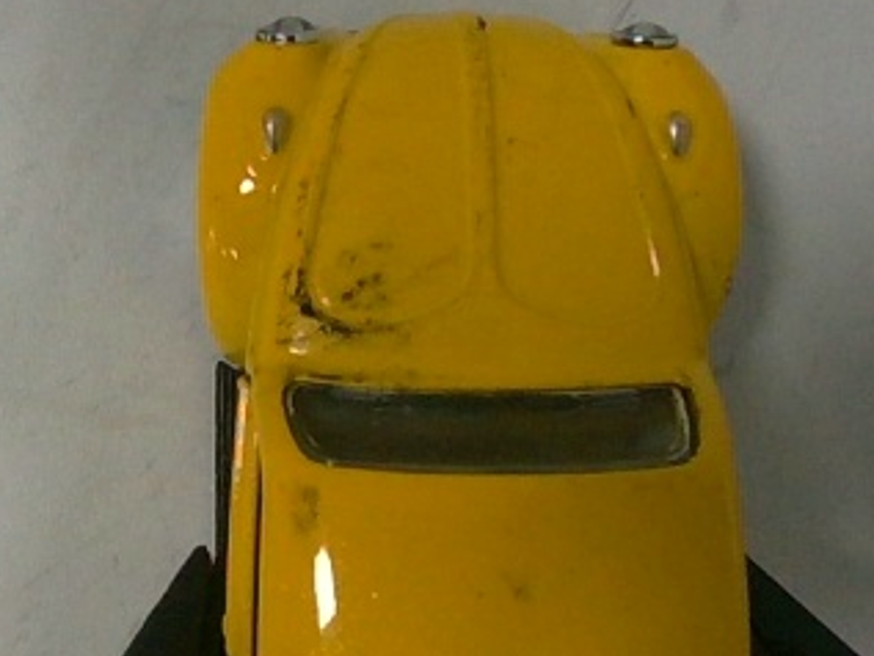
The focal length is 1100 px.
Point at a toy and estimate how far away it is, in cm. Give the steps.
Position in the image: (481, 486)
Endpoints: (231, 503), (741, 495)
Apparent span = sqrt((741 - 231)^2 + (503 - 495)^2) = 510 px
Real span: about 3.7 cm
Depth = focal length * real span / apparent span = 1100 * 3.7 / 510 = 8.0 cm
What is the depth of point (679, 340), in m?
0.084
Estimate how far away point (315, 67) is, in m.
0.091
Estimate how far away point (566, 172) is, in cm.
8.7
